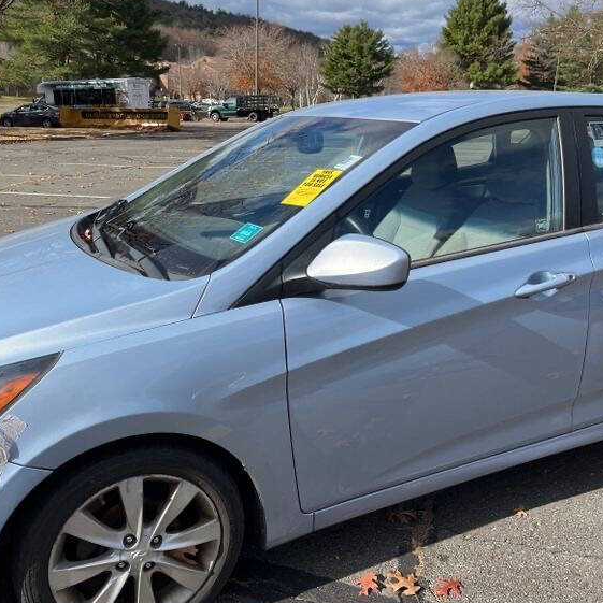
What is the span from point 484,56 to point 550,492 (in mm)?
74586

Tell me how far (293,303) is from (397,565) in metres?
1.13

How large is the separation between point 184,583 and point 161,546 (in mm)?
157

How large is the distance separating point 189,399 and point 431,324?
33.2 inches

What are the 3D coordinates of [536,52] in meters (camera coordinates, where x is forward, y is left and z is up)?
(35.74, -12.24, 12.97)

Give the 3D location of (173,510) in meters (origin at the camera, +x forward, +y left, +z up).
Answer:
(2.04, 0.38, -0.62)

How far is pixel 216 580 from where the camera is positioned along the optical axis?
220 centimetres

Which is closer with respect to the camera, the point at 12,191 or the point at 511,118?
the point at 511,118

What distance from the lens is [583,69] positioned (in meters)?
26.3

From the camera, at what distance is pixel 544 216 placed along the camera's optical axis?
2633 mm

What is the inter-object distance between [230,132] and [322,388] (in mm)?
39225

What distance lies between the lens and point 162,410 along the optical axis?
6.24 feet

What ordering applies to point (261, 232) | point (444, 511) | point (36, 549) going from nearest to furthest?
point (36, 549), point (261, 232), point (444, 511)

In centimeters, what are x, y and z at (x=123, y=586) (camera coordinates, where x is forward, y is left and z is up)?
(205, 53, -85)

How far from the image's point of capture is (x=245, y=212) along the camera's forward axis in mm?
2473

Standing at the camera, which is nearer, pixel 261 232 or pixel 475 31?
pixel 261 232

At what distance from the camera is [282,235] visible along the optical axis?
215 cm

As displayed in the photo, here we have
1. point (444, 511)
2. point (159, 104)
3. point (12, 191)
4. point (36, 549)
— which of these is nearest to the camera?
point (36, 549)

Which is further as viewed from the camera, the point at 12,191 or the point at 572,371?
the point at 12,191

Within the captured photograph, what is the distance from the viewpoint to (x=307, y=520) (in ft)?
7.42

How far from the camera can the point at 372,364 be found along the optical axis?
221 cm

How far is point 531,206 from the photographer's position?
2.66m

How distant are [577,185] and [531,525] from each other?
1363 millimetres
